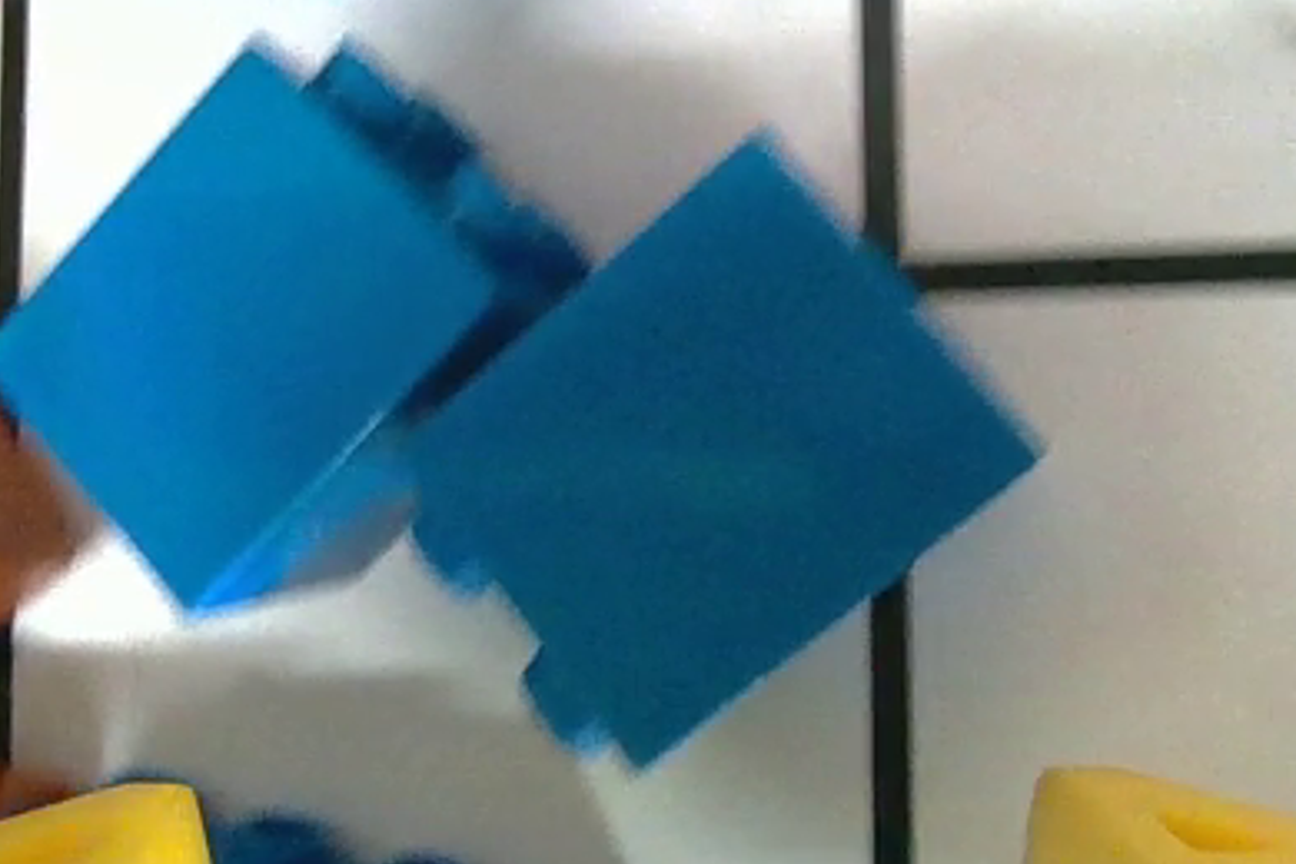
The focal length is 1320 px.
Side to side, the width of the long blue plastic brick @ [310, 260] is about 32 mm.
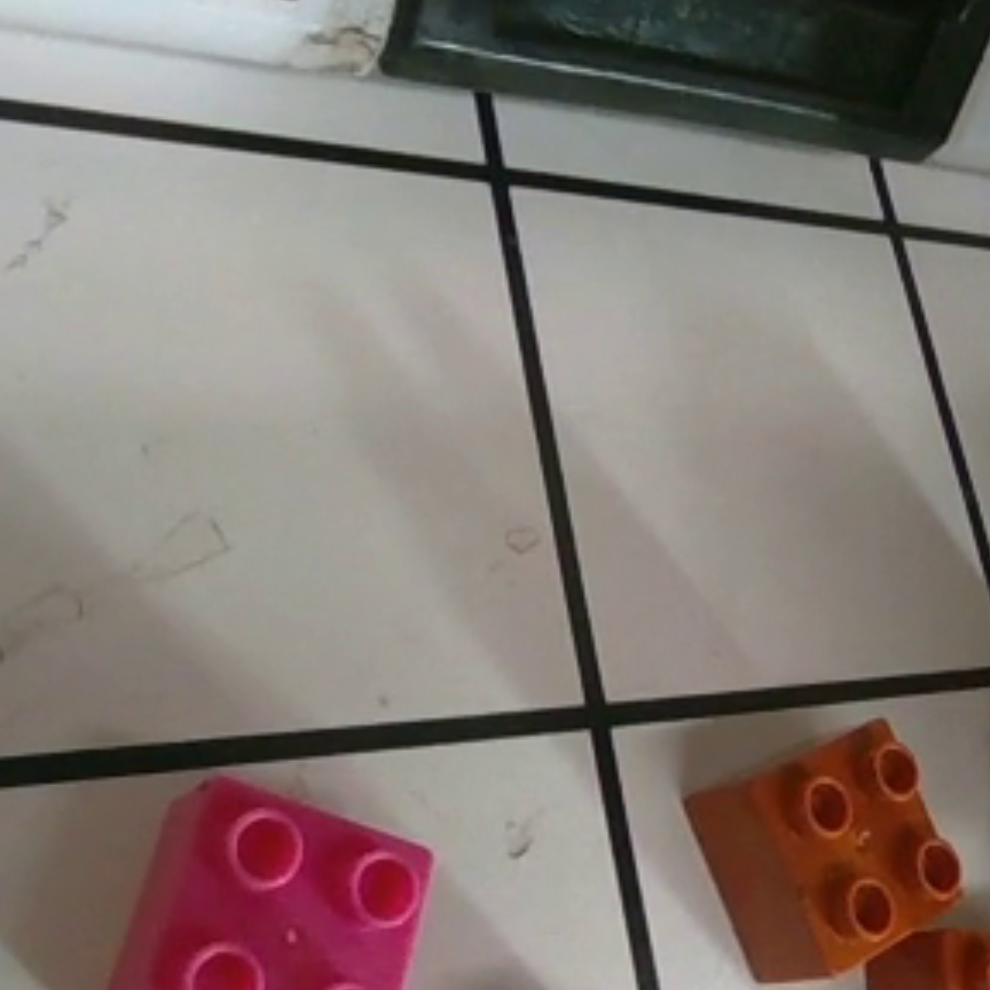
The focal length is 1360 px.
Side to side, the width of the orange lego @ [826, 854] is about 36 mm.
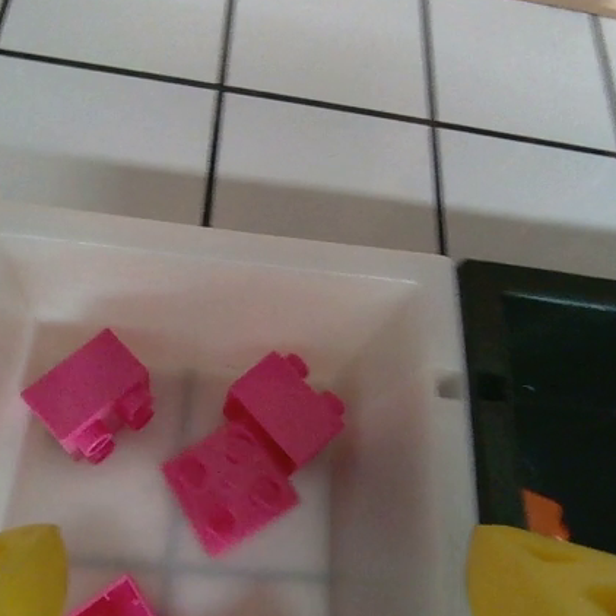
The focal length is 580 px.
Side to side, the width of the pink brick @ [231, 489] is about 28 mm.
